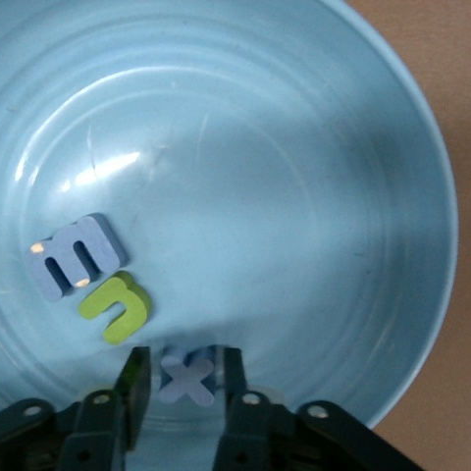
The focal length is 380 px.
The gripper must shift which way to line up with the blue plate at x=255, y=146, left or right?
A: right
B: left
A
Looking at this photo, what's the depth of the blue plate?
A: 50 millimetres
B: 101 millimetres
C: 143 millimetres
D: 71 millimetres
C
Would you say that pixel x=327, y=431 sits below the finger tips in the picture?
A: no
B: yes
B
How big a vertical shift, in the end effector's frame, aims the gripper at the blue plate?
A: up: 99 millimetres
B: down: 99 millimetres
A
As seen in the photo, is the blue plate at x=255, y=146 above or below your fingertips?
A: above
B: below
A
